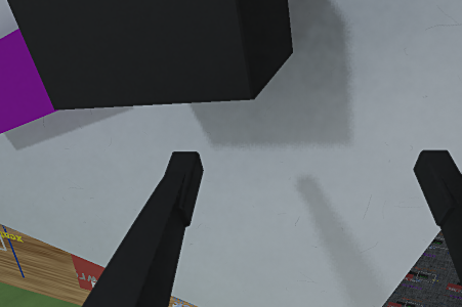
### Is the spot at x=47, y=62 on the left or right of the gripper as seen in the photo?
left

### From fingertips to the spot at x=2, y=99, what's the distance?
23 cm

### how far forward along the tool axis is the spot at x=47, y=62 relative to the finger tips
2 cm

